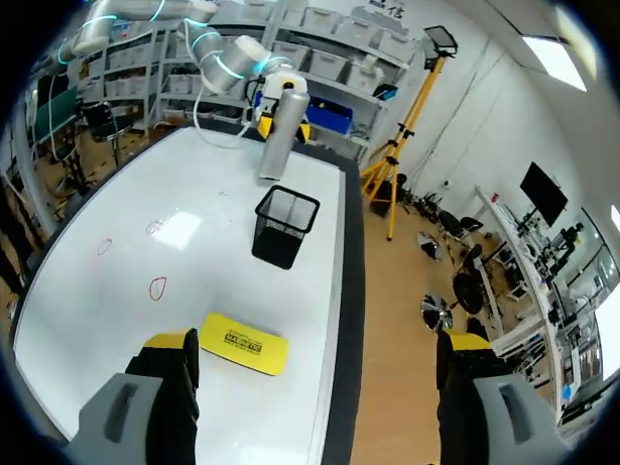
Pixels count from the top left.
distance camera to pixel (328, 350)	0.267 m.
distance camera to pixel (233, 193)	0.429 m.
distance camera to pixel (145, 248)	0.278 m.
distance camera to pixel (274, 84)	0.349 m.
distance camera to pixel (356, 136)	1.756 m.
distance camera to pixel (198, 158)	0.481 m.
